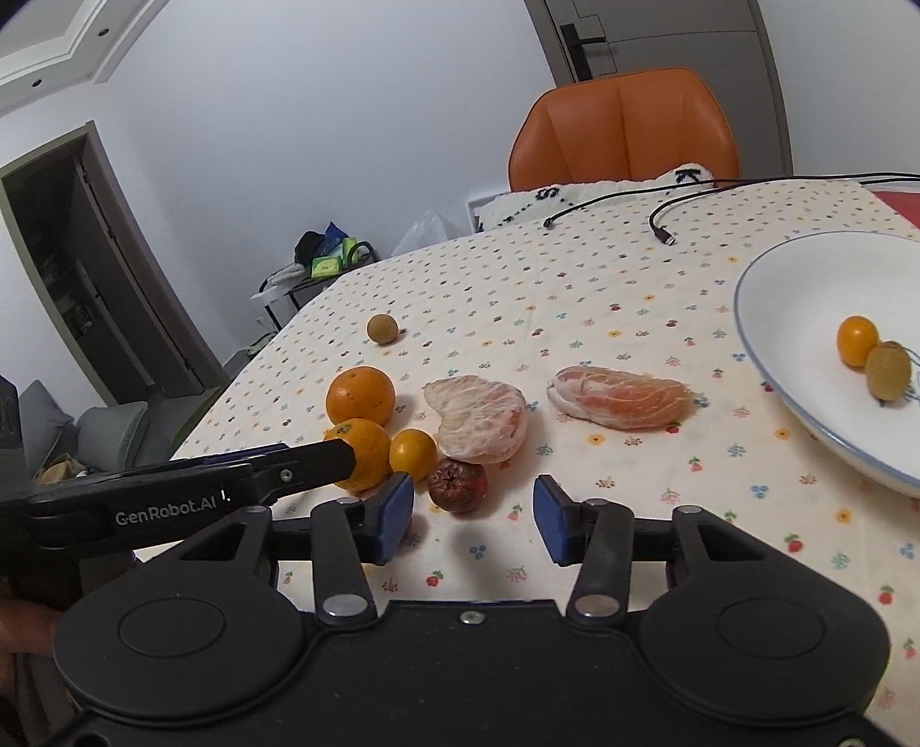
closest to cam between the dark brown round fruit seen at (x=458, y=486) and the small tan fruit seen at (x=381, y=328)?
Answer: The dark brown round fruit.
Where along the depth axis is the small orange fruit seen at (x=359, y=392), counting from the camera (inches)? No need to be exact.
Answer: 10in.
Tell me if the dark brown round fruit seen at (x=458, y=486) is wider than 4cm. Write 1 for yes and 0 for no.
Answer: 0
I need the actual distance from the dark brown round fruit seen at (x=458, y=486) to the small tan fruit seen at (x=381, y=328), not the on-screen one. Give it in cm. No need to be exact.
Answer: 20cm.
